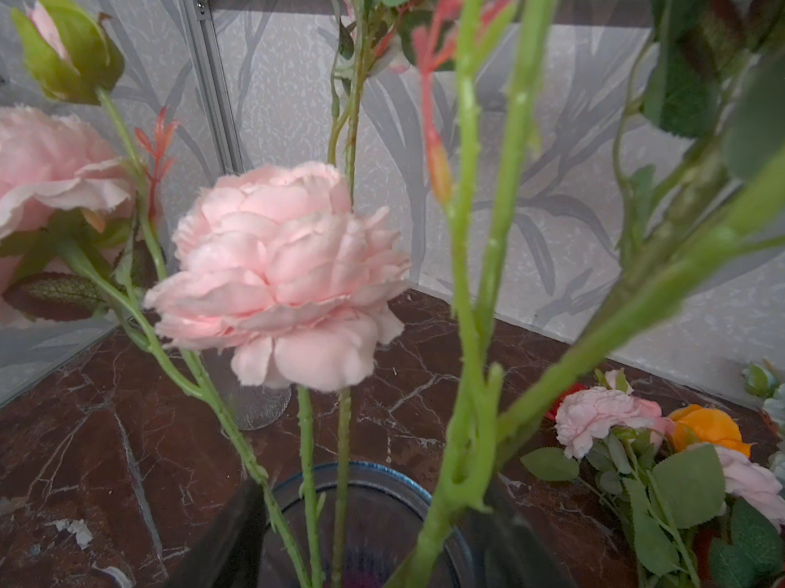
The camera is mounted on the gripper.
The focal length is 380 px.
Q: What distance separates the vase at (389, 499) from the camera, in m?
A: 0.169 m
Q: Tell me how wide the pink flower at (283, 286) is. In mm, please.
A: 71 mm
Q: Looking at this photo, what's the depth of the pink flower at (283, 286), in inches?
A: 3.8 in
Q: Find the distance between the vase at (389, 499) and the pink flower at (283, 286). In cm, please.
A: 11.9 cm
